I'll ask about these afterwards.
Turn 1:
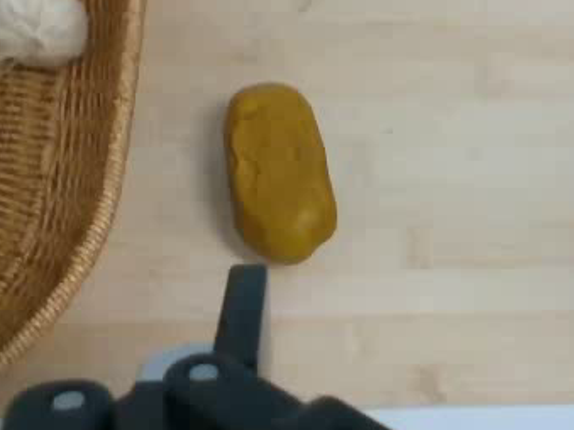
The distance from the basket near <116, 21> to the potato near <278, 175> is 12.3 cm.
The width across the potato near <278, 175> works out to 4.9 cm.
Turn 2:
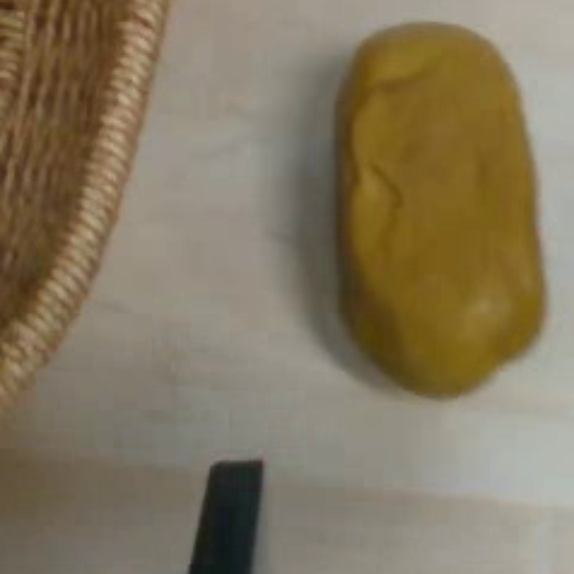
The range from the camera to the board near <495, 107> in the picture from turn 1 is 56.9 cm.
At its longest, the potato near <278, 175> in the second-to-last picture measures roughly 9.3 cm.
